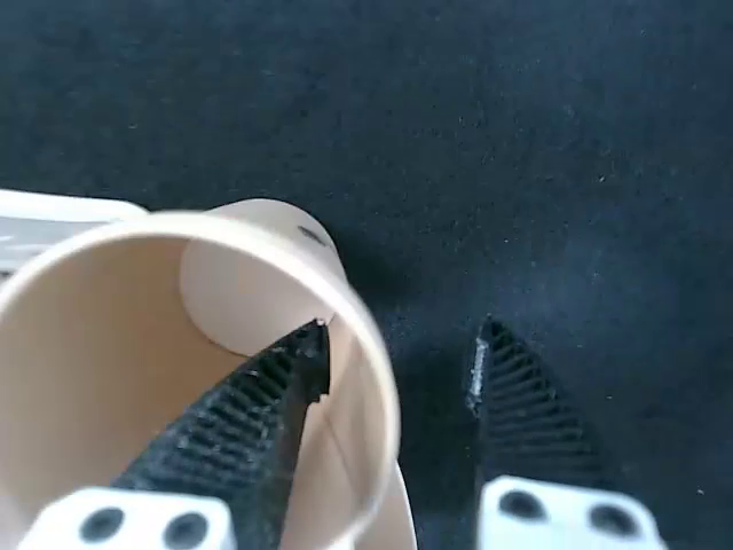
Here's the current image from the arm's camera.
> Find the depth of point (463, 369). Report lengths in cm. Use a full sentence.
Point (463, 369) lies at roughly 18.4 centimeters from the camera.
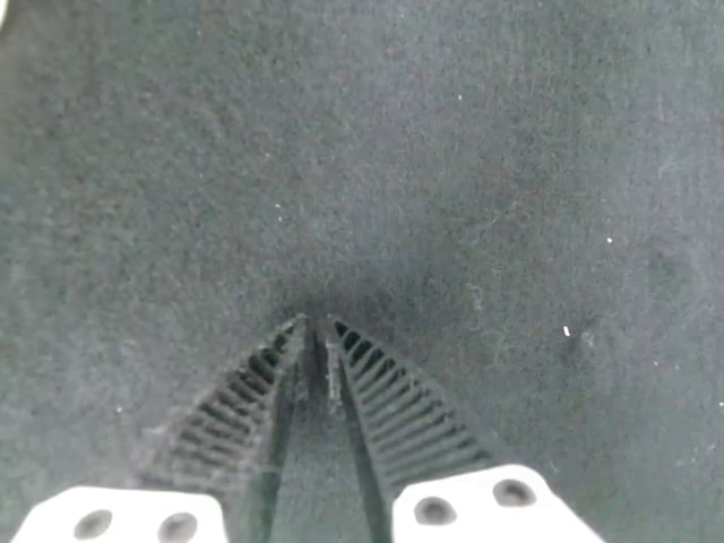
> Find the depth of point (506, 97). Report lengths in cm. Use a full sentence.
Point (506, 97) lies at roughly 14.1 centimeters from the camera.
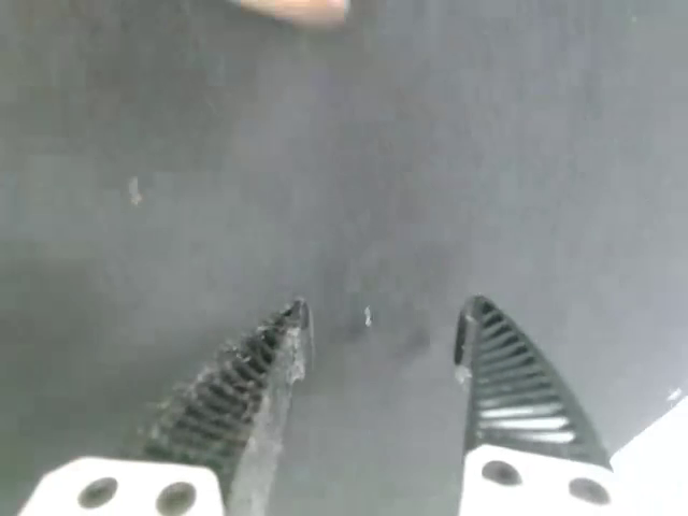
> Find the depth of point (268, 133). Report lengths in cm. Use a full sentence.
Point (268, 133) lies at roughly 14.0 centimeters from the camera.
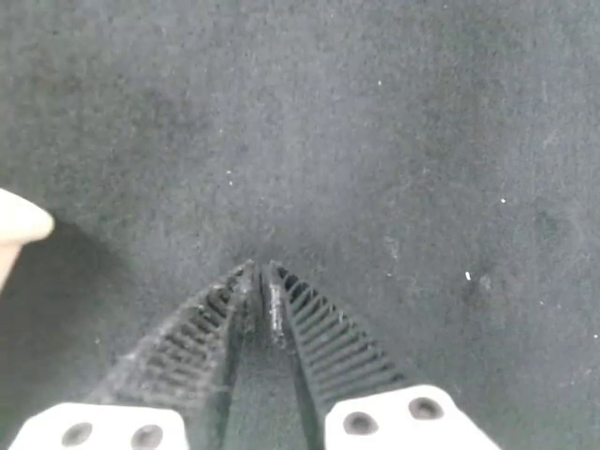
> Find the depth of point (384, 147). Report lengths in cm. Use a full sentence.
Point (384, 147) lies at roughly 14.1 centimeters from the camera.
